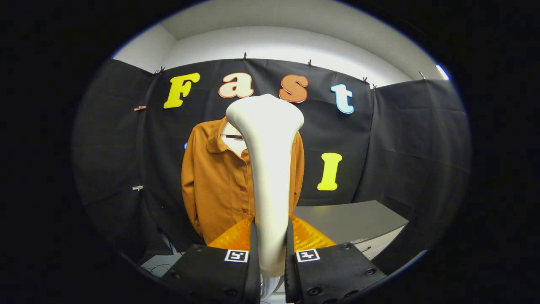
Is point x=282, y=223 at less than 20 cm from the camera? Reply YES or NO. YES
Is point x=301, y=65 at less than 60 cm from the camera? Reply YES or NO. NO
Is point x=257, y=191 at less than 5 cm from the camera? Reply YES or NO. NO
